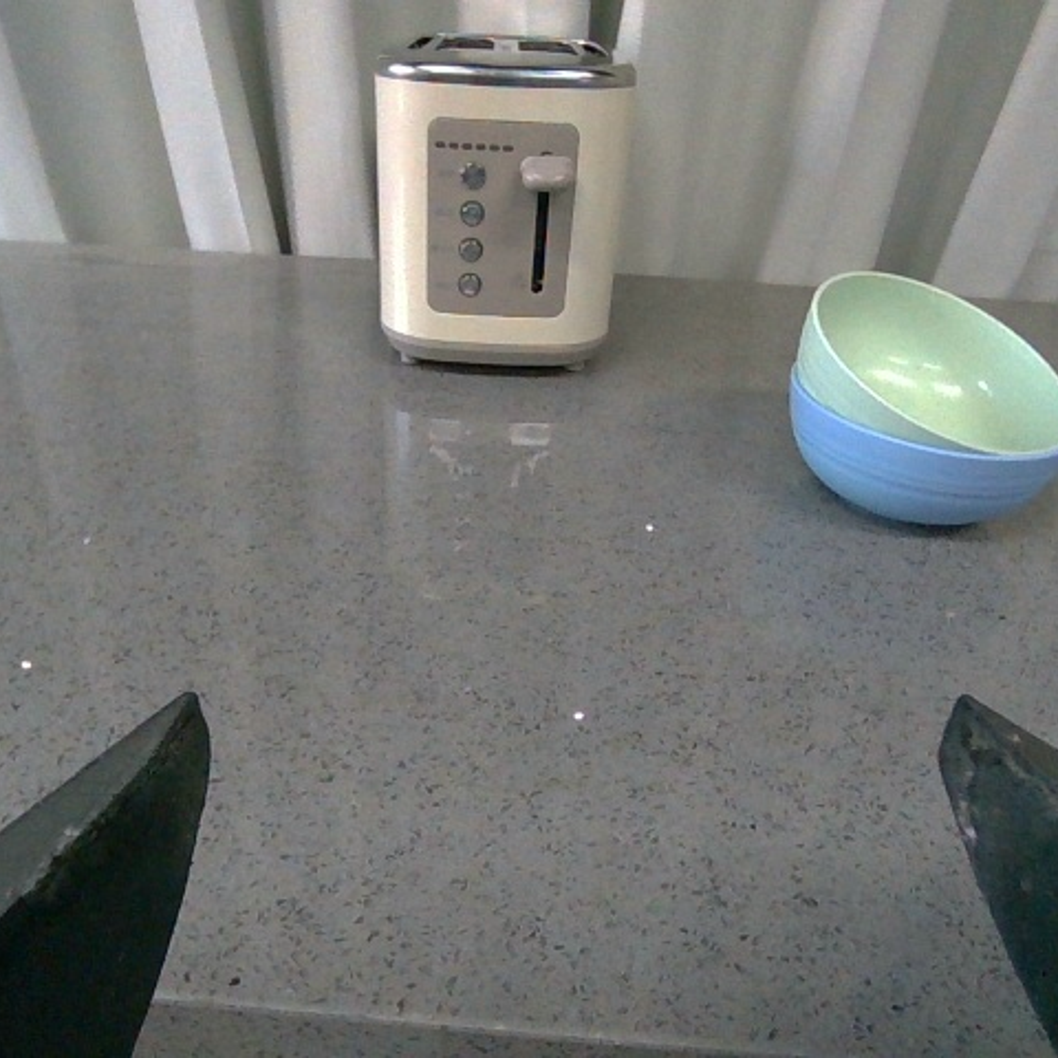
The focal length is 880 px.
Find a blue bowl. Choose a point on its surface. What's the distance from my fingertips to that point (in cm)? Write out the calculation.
Where the fingertips would meet: pixel (561, 727), depth ≈ 10.2 cm
Blue bowl: pixel (898, 479), depth ≈ 39.1 cm
Forward = object depth − fingertip depth = 39.1 − 10.2 = 28.9 cm
Right of the fingertips ≈ 17.6 cm
Down from the fingertips ≈ -5.0 cm
Total distance = √(forward² + right² + down²) = √(28.9² + 17.6² + (-5.0)²) = 34.2 cm
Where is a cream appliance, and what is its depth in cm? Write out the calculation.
Pixel: (501, 131)
Edge pixels: (379, 194), (621, 205)
Apparent size = √((621 − 379)² + (205 − 194)²) = 242 px
Physical size ≈ 14.2 cm
Distance from the camera = focal length × physical size ÷ apparent size = 880 × 14.2 ÷ 242 = 51.6 cm
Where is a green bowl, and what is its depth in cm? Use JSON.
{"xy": [904, 358], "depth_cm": 47.7}
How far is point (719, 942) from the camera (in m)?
0.24
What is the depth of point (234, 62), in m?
0.72
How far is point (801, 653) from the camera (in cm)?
34.5
